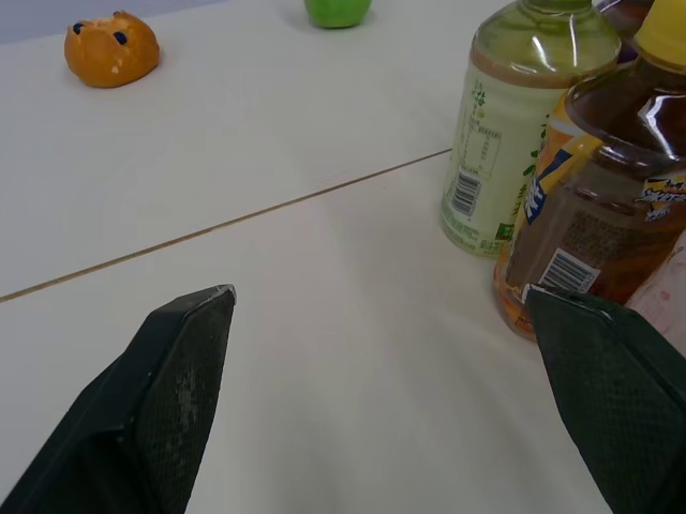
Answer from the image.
When the point at x=664, y=283 and the point at x=432, y=450 are compared by camera distance, the farther is the point at x=432, y=450.
When the point at x=483, y=183 and the point at x=656, y=54 are compared by camera distance, the farther is the point at x=483, y=183.
When the point at x=326, y=287 and the point at x=340, y=212 are compared by camera distance, the farther is the point at x=340, y=212.
From where the picture was taken, the point at x=596, y=29 is about 16.6 centimetres away.
The estimated distance from the point at x=340, y=212 to the point at x=664, y=283 is 18.4 centimetres.
The actual distance between the point at x=596, y=29 and the point at x=432, y=450 is close to 18.7 centimetres.
In the real scene, the point at x=326, y=287 and the point at x=483, y=183 are separated by 10.2 centimetres, point to point.
